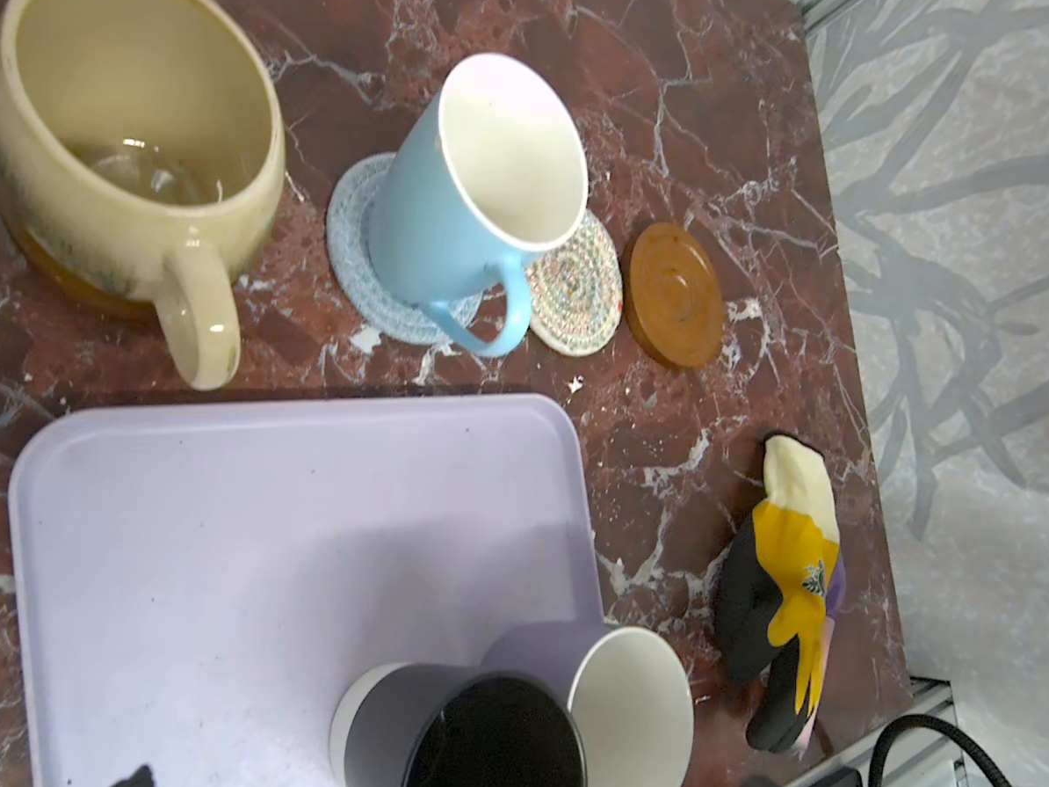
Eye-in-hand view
the blue mug located at (x=460, y=217), width
Answer in centimetres. No need to be exact. Digits only. Answer: 9
Given the tray located at (x=249, y=550) and the blue coaster located at (x=396, y=319), return the one farther from the camera. Answer: blue coaster
What's the z-distance of the black mug located at (x=425, y=719) from the camera? Answer in centimetres. No need to be exact. Digits only. Answer: 22
